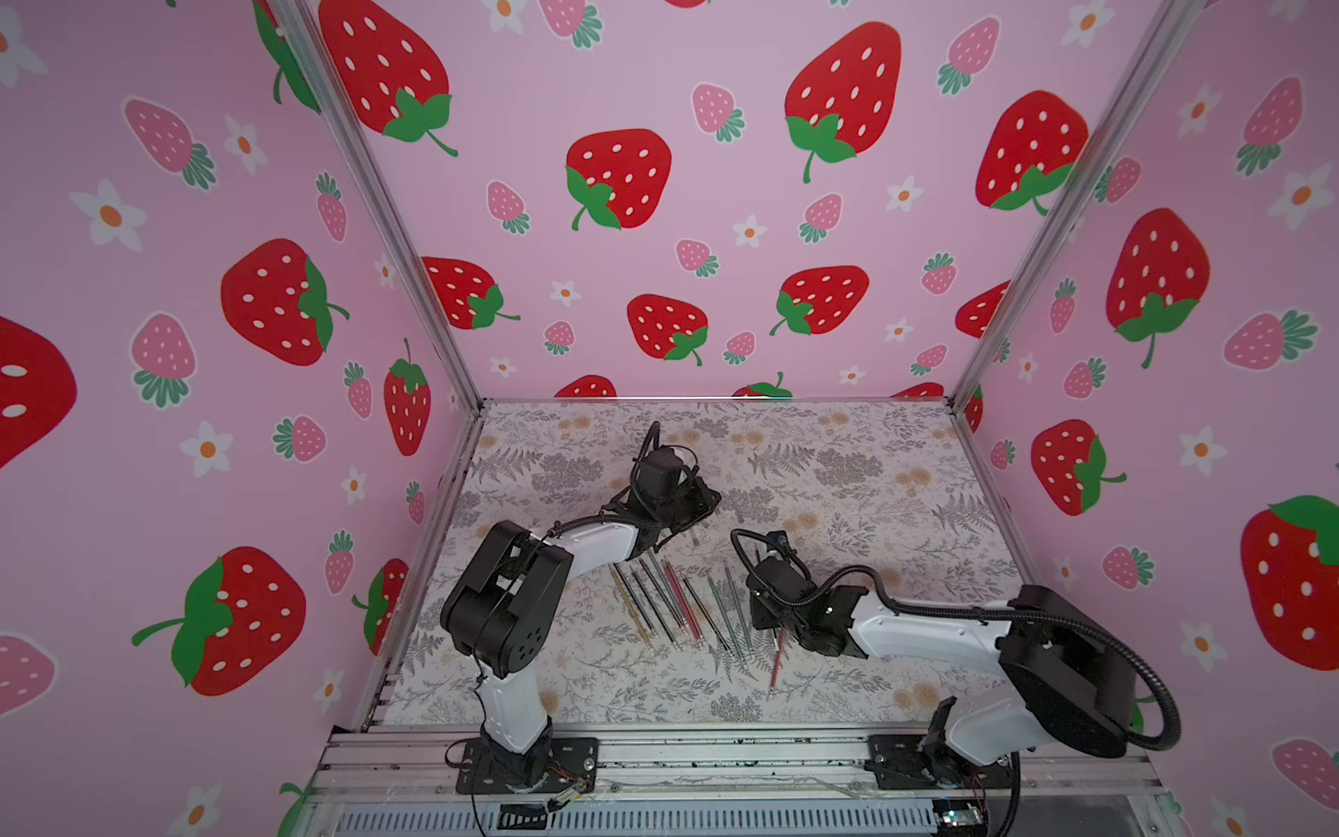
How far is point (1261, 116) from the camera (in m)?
0.60
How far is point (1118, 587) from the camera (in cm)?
80.4
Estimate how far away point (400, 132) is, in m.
0.82
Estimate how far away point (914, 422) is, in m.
1.20
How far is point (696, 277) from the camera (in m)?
1.03
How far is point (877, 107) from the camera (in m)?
0.80
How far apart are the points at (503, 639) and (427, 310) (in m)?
0.81
